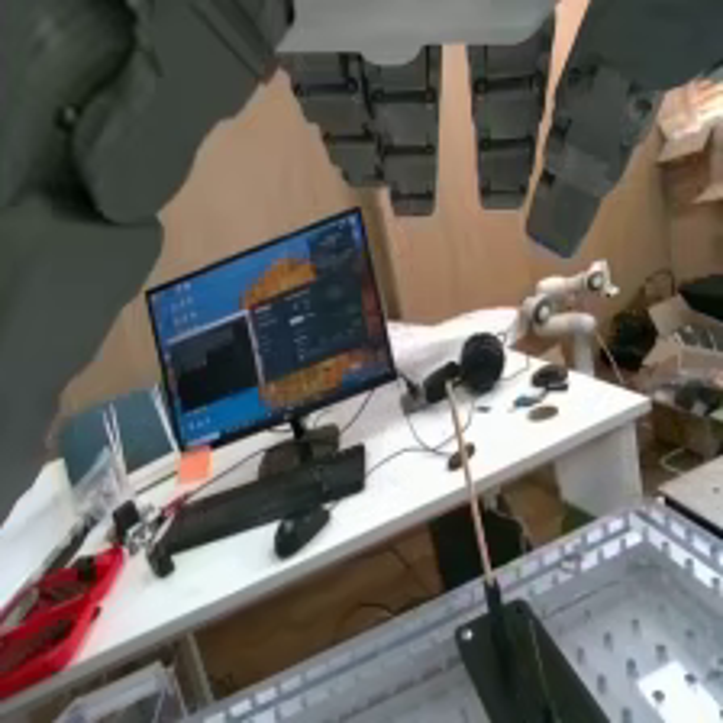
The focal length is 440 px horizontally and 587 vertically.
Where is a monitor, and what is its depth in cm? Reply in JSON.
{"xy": [288, 327], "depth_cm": 106.2}
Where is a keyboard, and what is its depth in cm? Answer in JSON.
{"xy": [324, 479], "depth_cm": 90.3}
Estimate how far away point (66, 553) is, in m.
1.140
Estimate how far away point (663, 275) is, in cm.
304.9
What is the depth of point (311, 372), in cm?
106.4
